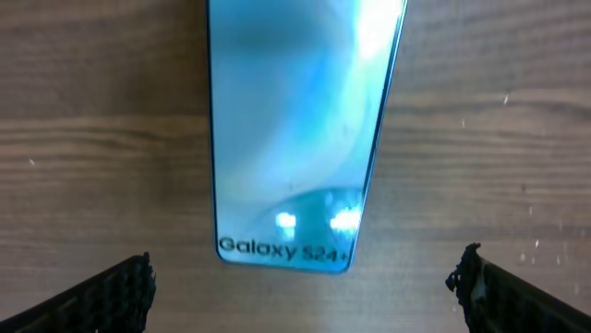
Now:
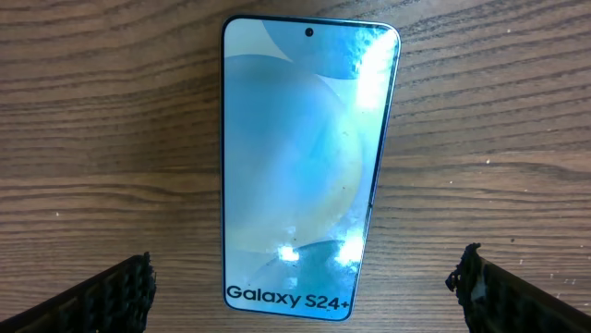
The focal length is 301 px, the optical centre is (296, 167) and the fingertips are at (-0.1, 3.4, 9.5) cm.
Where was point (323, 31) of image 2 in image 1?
out of view
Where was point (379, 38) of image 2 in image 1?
out of view
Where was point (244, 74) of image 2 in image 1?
out of view
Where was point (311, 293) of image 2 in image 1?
[308, 244]
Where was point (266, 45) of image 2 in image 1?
out of view
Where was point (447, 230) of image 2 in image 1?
[455, 179]
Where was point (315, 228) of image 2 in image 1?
[313, 175]
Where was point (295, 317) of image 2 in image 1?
[292, 270]
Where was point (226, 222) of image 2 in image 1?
[217, 172]
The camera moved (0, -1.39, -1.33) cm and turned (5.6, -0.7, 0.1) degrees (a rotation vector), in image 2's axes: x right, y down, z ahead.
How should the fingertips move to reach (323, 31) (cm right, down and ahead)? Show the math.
Same point in image 1: out of view, so can't triangulate
Estimated depth ≈ 12.4 cm
Right of the camera = (x - centre x) · depth / focal length = (323 - 296) · 12.4 / 301 = 1.1 cm
Down from the camera = (y - centre y) · depth / focal length = (31 - 167) · 12.4 / 301 = -5.6 cm
From the fingertips = (right, down, depth) - fingertips = (1.1, -5.6, 12.4) - (-0.1, 3.4, 9.5) = (1.2, -9.0, 2.9) cm
Between the fingers? no
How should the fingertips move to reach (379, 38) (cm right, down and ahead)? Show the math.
Same point in image 1: out of view, so can't triangulate
Estimated depth ≈ 12.4 cm
Right of the camera = (x - centre x) · depth / focal length = (379 - 296) · 12.4 / 301 = 3.4 cm
Down from the camera = (y - centre y) · depth / focal length = (38 - 167) · 12.4 / 301 = -5.3 cm
From the fingertips = (right, down, depth) - fingertips = (3.4, -5.3, 12.4) - (-0.1, 3.4, 9.5) = (3.5, -8.7, 2.9) cm
Between the fingers? no
